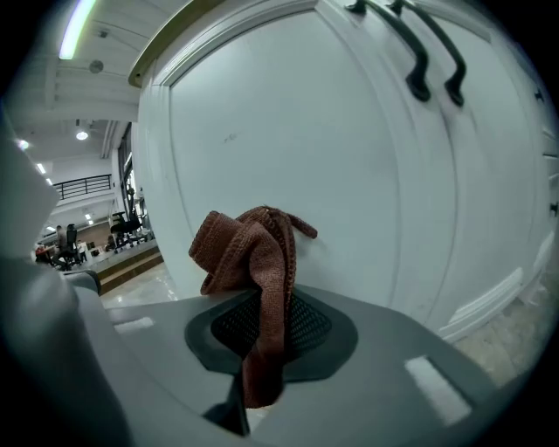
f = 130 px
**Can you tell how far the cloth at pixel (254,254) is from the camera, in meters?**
0.085 m

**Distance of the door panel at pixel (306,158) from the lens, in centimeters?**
7.9 cm

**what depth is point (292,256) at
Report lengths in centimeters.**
9.0 cm

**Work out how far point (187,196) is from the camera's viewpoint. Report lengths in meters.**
0.117 m

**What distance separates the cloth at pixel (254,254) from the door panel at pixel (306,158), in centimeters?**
7.1 cm

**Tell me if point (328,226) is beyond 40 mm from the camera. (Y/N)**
Y

